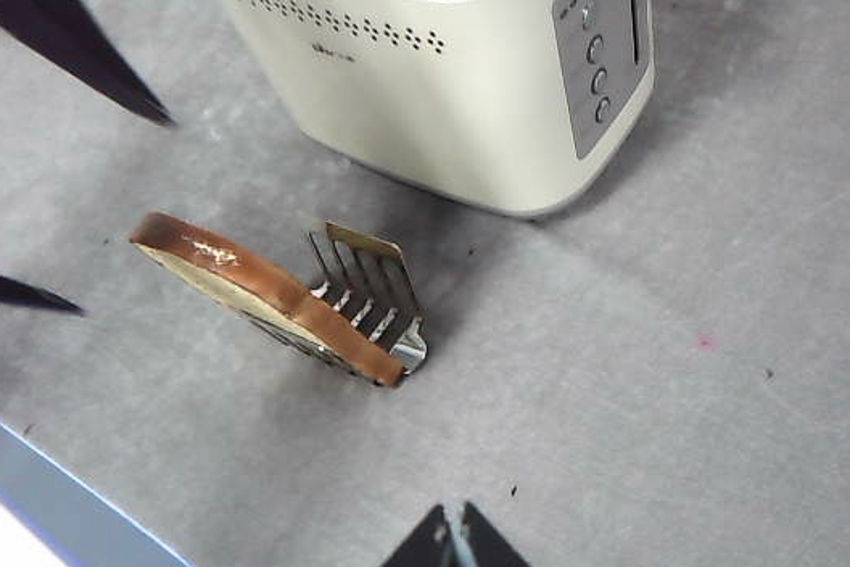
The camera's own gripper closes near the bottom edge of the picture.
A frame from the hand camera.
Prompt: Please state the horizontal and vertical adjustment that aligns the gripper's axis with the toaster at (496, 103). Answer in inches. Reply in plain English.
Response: To line the gripper up with the toaster at (496, 103) in its own frame, it should move 0.8 in right and 2.8 in up.

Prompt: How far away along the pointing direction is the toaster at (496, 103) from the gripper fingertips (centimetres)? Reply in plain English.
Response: Measured along the approach axis, the fingertips are short of the toaster at (496, 103) by 28.7 cm.

